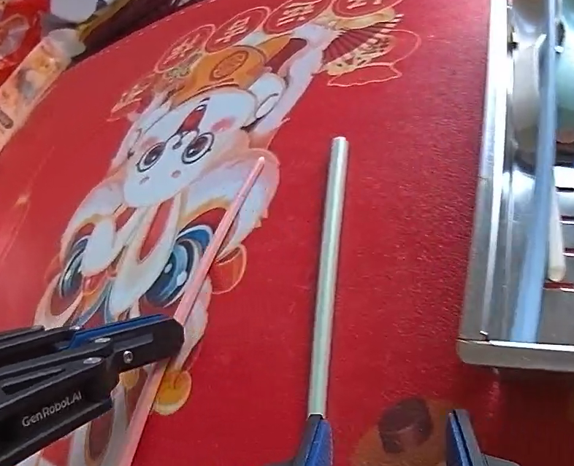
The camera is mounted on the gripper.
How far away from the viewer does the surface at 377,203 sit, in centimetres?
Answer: about 21.3 centimetres
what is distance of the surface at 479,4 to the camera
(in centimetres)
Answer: about 28.6 centimetres
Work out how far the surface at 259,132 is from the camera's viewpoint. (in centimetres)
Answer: about 29.5 centimetres
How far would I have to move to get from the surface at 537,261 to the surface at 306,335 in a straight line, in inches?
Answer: about 3.9 inches
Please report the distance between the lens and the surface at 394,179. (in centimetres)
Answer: about 21.6 centimetres
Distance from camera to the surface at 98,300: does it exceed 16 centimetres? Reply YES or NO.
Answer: YES
